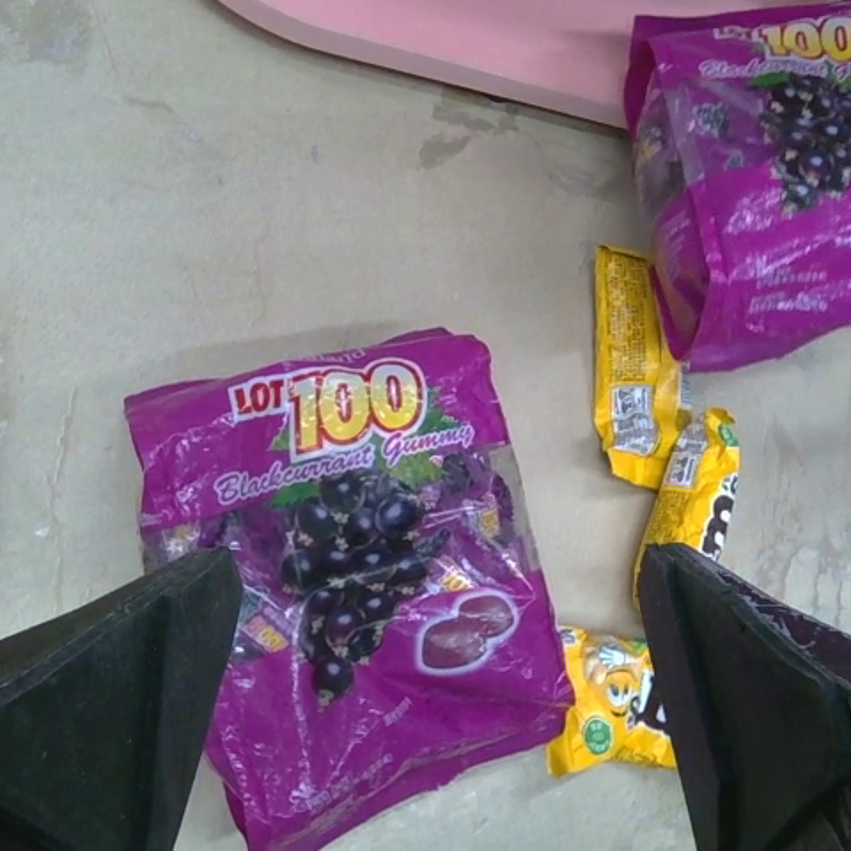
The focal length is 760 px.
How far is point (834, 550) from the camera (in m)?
0.444
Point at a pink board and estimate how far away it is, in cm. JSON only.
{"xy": [534, 52], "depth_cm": 37.8}
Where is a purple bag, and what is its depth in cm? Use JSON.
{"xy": [796, 101], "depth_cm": 31.6}
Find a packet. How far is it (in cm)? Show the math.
Location: (617, 722)
Opposite edges: (603, 636), (611, 760)
Apparent size = √((611 − 603)² + (760 − 636)²) = 124 px
Physical size ≈ 5.1 cm
Depth = focal length × physical size / apparent size = 760 × 5.1 / 124 = 31.3 cm
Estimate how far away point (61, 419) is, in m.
0.278
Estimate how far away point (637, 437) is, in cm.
36.9
